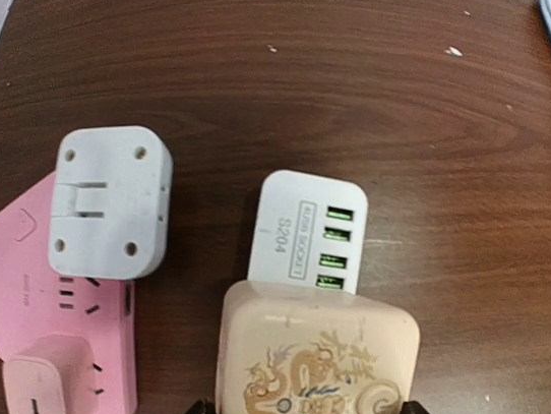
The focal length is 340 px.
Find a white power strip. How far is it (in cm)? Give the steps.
Pixel: (310, 224)
Endpoints: (256, 223), (363, 239)
Span in the image = sqrt((363 - 256)^2 + (239 - 223)^2) = 108 px
Actual span ≈ 4.8 cm
Distance = focal length * actual span / span in the image = 340 * 4.8 / 108 = 15.1 cm
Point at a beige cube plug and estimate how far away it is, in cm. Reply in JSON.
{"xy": [317, 364], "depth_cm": 8.7}
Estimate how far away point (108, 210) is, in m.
0.125
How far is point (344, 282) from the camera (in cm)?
15.1
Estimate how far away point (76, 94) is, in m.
0.175
